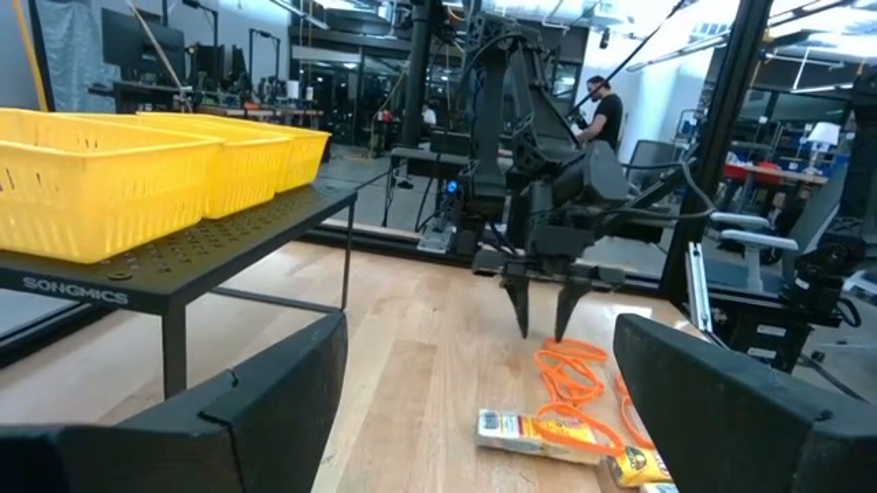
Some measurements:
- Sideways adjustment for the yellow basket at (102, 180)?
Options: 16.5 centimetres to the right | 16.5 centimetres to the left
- 16.5 centimetres to the left
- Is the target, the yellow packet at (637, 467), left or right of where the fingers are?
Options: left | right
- right
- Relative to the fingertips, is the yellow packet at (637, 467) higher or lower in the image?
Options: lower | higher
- lower
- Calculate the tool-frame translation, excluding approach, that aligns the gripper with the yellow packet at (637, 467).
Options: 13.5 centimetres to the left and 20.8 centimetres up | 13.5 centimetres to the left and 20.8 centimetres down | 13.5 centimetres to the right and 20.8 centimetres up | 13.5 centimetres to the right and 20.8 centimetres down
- 13.5 centimetres to the right and 20.8 centimetres down
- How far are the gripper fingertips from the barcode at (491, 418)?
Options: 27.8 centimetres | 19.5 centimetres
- 27.8 centimetres
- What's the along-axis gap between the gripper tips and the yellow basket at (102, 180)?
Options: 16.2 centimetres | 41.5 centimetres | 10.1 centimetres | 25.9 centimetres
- 10.1 centimetres
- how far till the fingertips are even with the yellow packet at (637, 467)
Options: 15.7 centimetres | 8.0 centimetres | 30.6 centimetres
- 15.7 centimetres
